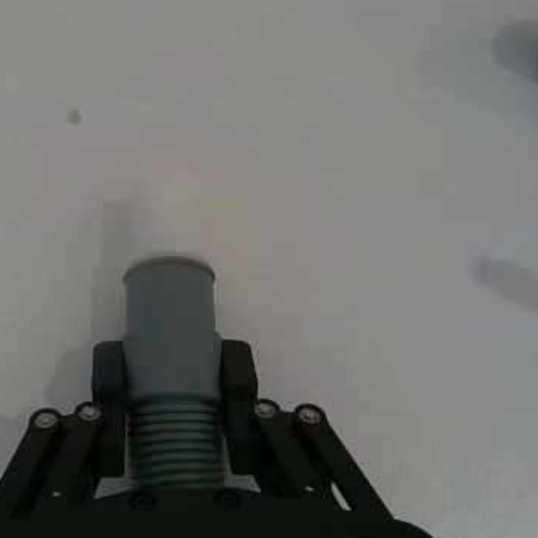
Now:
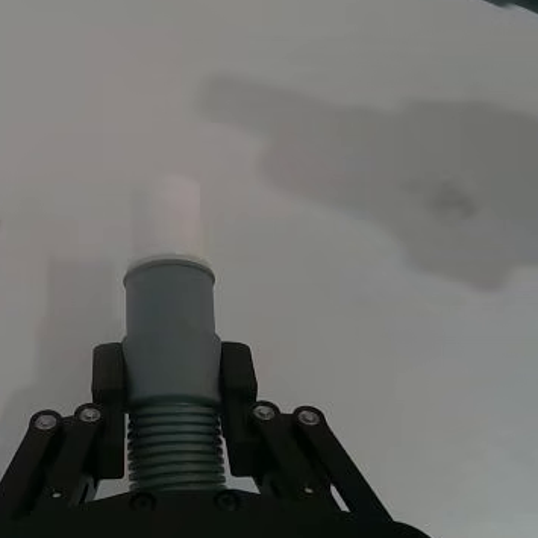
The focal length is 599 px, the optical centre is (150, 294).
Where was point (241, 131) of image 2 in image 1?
[379, 46]
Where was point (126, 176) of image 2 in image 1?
[240, 78]
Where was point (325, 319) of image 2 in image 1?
[458, 272]
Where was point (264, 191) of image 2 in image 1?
[400, 117]
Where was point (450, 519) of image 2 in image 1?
out of view
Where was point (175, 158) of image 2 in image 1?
[298, 65]
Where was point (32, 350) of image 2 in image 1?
[110, 256]
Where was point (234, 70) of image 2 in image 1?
out of view
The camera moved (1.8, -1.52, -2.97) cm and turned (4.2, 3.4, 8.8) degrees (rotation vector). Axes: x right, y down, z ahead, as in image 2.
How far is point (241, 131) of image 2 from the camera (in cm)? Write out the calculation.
Same point in image 1: (379, 46)
Lens distortion: small
Corrected for the turn = (379, 46) rotated by (-4.2, -3.4, -8.8) degrees = (298, 72)
Disparity in y = 72 - 131 = -59 px
Pixels from centre = 72 - 294 = -222 px
Depth = (focal length * move down - pixels from centre * move ahead) / disparity = (599 * (-1.52) - (-222) * (-2.97)) / (-59) = (-910.48 - 659.34) / (-59) = -1569.82 / (-59) = 26.6 cm
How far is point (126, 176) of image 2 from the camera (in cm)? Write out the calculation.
Same point in image 1: (240, 78)
Lens distortion: small
Corrected for the turn = (240, 78) rotated by (-4.2, -3.4, -8.8) degrees = (173, 119)
Disparity in y = 119 - 176 = -57 px
Pixels from centre = 119 - 294 = -175 px
Depth = (focal length * move down - pixels from centre * move ahead) / disparity = (599 * (-1.52) - (-175) * (-2.97)) / (-57) = (-910.48 - 519.75) / (-57) = -1430.23 / (-57) = 25.1 cm
